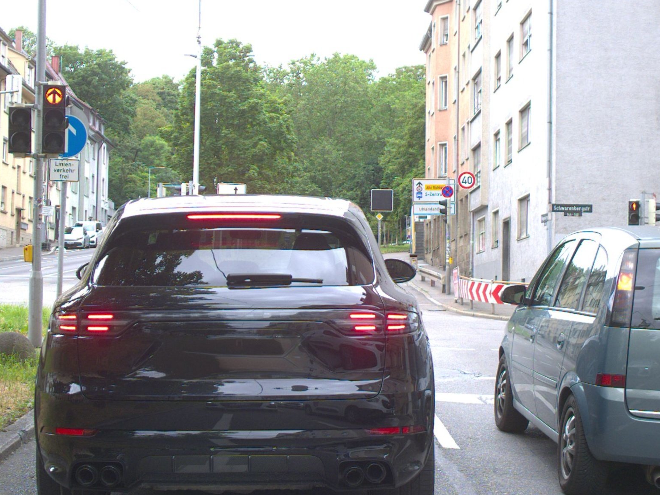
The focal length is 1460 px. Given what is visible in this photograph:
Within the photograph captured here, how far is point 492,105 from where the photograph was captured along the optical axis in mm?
54620

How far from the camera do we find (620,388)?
7.99 m

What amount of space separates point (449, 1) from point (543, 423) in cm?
5888

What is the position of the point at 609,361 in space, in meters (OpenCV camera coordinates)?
(1.51, 0.61, 7.94)

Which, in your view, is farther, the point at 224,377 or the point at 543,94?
the point at 543,94

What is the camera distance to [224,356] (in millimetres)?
6584

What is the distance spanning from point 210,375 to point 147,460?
18.4 inches

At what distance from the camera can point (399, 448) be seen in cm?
663

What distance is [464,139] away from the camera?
65.9 m

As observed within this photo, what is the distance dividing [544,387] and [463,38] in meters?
57.8

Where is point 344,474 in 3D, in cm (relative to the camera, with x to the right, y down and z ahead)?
(7, 110, 714)

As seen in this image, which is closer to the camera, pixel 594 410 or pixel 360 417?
pixel 360 417

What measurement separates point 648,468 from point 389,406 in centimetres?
196

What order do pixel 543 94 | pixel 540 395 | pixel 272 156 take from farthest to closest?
pixel 272 156
pixel 543 94
pixel 540 395

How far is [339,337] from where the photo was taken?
6571mm

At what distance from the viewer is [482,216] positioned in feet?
187

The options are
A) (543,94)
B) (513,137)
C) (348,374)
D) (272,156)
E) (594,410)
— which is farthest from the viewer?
(272,156)

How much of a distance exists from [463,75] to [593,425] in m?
58.8

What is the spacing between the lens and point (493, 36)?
180 ft

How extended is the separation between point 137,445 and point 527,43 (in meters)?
40.5

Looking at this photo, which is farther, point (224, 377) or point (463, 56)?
point (463, 56)

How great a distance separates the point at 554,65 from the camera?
134ft

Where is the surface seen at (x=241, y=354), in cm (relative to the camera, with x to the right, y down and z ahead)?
(-40, 48, 660)
